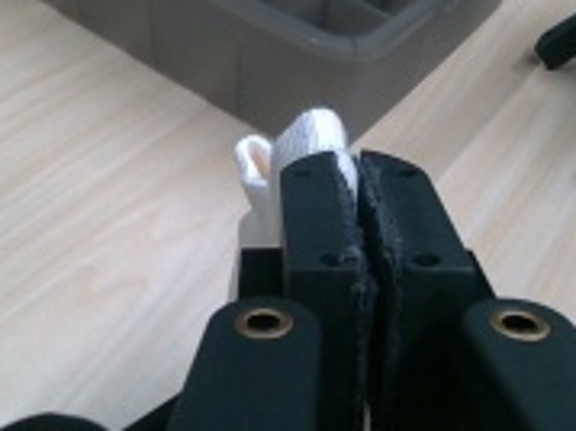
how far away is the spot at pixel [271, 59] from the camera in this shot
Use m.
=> The camera is separated from the spot at pixel [271, 59] by 0.310 meters.
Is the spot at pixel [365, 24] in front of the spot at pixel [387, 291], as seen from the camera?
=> no
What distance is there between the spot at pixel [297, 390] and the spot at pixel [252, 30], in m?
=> distance from the spot at pixel [297, 390] to the spot at pixel [252, 30] is roughly 0.261 meters
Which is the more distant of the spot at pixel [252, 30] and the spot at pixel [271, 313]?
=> In this photo, of the spot at pixel [252, 30] and the spot at pixel [271, 313], the more distant one is the spot at pixel [252, 30].
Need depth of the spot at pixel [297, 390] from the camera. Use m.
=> From where the picture was taken, the spot at pixel [297, 390] is about 0.063 meters away.
